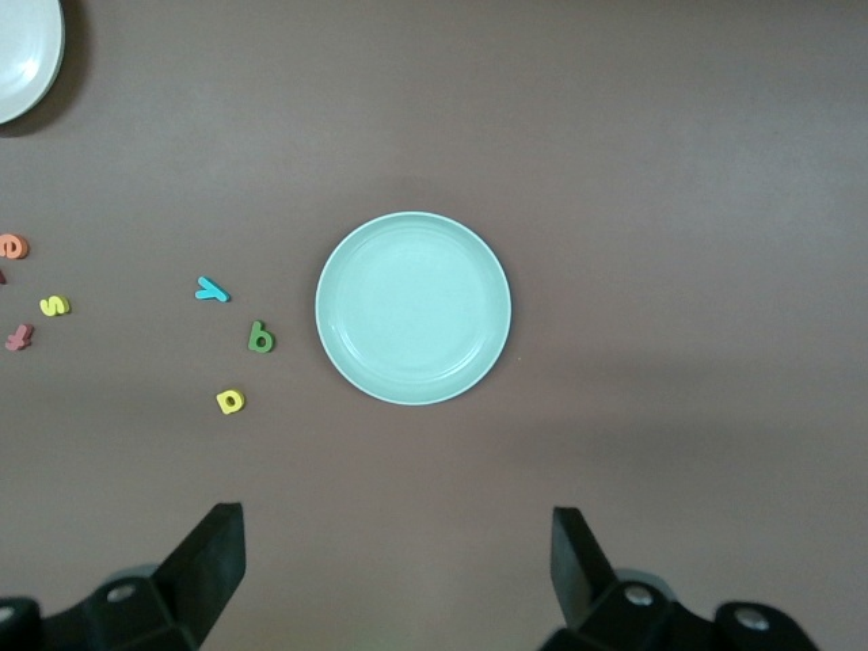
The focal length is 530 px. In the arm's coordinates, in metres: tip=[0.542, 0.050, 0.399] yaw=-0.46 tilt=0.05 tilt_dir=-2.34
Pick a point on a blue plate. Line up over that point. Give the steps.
Blue plate: at (414, 308)
Going straight down, the gripper lands at: (428, 324)
Offset right in the image ~ -0.015 m
Offset up in the image ~ 0.017 m
Image right, in the arm's axes = (cos(yaw), sin(yaw)) = (cos(-0.46), sin(-0.46)) = (0.896, -0.444)
Image up, in the arm's axes = (-sin(yaw), cos(yaw)) = (0.444, 0.896)
Move = offset right * image right + offset up * image up = -0.015 * (0.896, -0.444) + 0.017 * (0.444, 0.896) = (-0.006, 0.022) m
Target = tip + move = (0.542, 0.050) + (-0.006, 0.022) = (0.536, 0.072) m
Distance to move = sqrt((-0.006)**2 + 0.022**2) = 0.023 m
Lined up before the move (within 0.02 m)? 0.023 >= 0.02, so no
